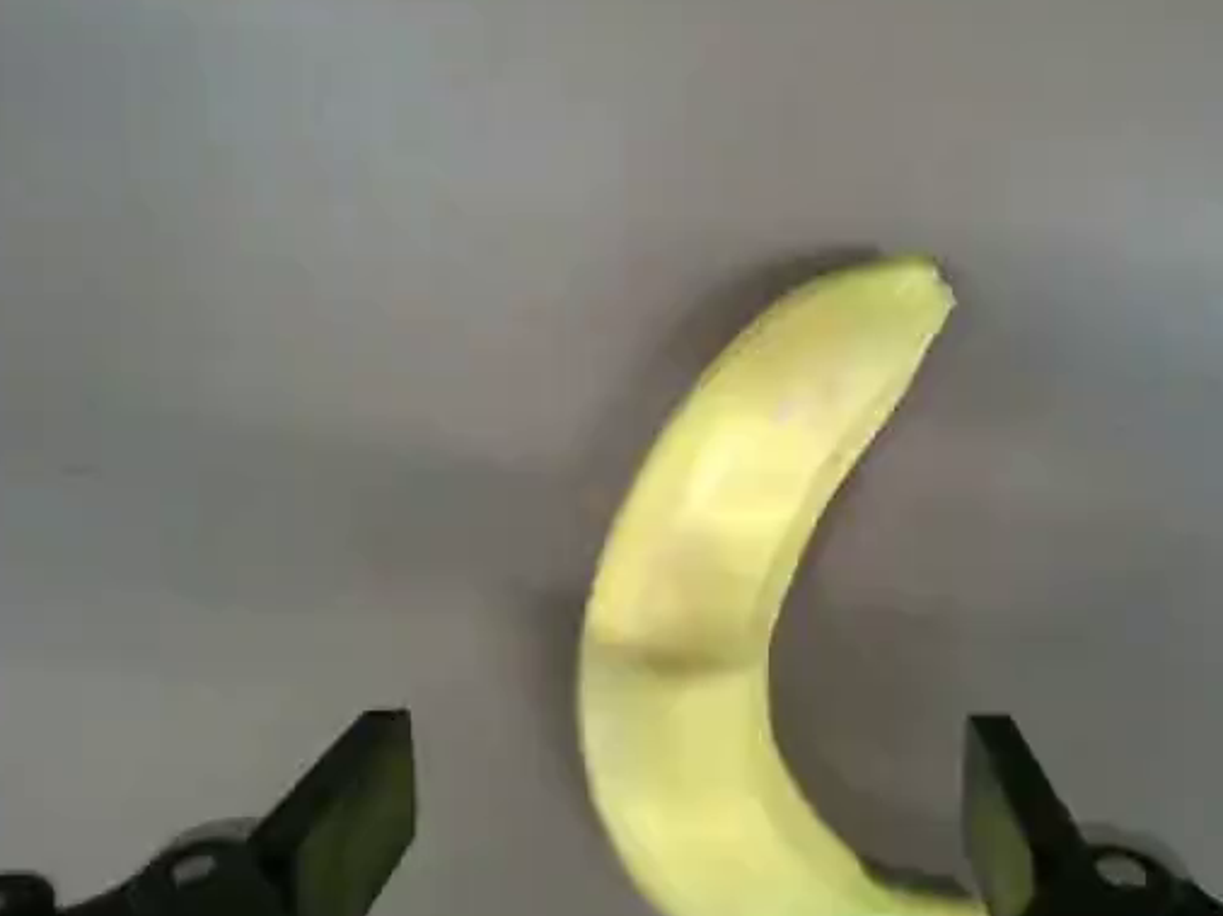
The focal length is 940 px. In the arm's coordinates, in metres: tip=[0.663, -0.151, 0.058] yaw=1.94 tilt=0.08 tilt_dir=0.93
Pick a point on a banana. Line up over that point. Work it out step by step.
Banana: pixel (690, 653)
Going straight down, the gripper lands at: (698, 637)
Gap right in the picture ≈ -0.002 m
Gap up in the picture ≈ -0.003 m
Picture right, in the arm's axes = (cos(yaw), sin(yaw)) = (cos(1.94), sin(1.94)) = (-0.361, 0.933)
Picture up, in the arm's axes = (-sin(yaw), cos(yaw)) = (-0.933, -0.361)
Move = gap right * picture right + gap up * picture up = -0.002 * (-0.361, 0.933) + (-0.003) * (-0.933, -0.361) = (0.004, -0.001) m
Target = tip + move = (0.663, -0.151) + (0.004, -0.001) = (0.667, -0.152) m
Distance to move = sqrt(0.004^2 + (-0.001)^2) = 0.004 m
Lined up already (within 0.02 m)? 0.004 < 0.02, so yes
